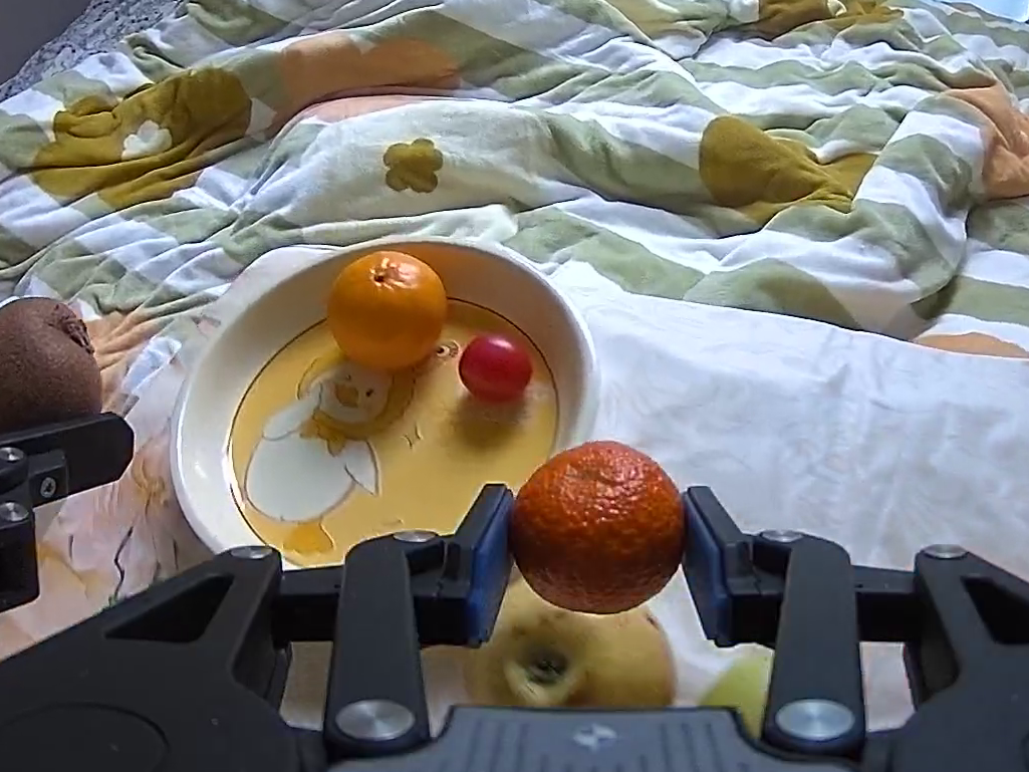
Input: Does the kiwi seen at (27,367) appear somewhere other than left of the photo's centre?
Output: No
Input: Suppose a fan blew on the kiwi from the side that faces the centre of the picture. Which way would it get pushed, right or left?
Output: Left
